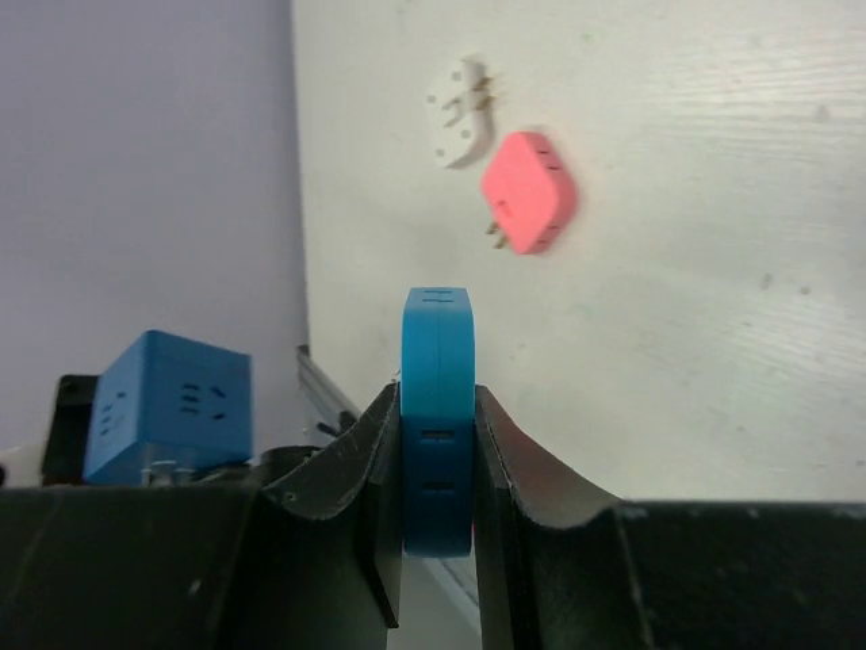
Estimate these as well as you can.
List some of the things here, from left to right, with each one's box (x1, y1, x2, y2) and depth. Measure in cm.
1. blue power strip cube: [84, 330, 252, 485], 24.8 cm
2. blue power strip cube: [401, 287, 475, 557], 11.4 cm
3. pink plug adapter: [482, 131, 578, 255], 31.2 cm

